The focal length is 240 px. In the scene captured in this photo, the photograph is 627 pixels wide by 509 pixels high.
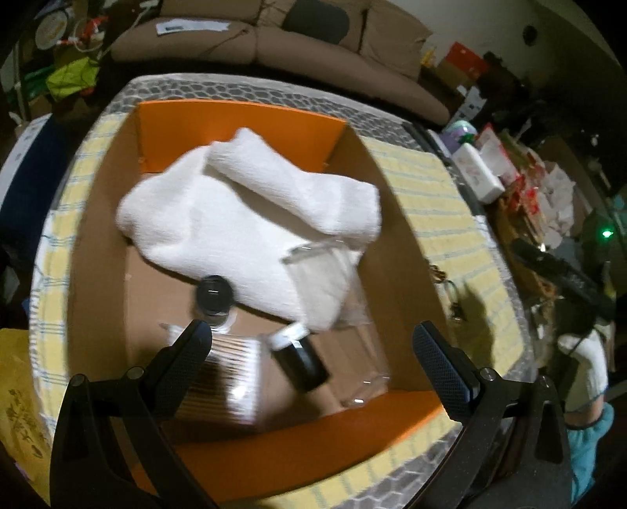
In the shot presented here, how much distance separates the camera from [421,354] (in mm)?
92

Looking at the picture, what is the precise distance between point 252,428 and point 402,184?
16.96 inches

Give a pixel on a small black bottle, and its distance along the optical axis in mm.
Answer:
(302, 360), 170 mm

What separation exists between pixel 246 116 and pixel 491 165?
651mm

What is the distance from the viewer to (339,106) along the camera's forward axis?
49.1cm

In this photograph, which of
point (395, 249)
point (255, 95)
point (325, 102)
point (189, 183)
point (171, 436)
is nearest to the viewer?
point (171, 436)

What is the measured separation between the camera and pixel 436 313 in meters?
0.173

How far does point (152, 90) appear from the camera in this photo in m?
0.297

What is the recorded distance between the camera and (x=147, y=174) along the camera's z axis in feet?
0.721

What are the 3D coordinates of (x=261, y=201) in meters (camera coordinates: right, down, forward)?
(-0.045, -0.047, 0.214)

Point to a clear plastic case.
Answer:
(333,282)

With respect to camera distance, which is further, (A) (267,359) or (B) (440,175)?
(B) (440,175)

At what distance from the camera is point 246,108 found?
203 mm

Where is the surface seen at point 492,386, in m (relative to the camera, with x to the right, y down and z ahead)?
(0.061, 0.045, 0.054)

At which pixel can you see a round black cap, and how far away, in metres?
(214, 294), 0.146 metres

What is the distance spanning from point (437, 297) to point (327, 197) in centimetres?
13.1

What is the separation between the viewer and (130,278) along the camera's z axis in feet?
0.552

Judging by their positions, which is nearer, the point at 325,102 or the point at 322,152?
the point at 322,152

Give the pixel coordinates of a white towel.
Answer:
[243,208]

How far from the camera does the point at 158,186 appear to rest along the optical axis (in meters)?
0.158

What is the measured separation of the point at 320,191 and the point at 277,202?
45mm
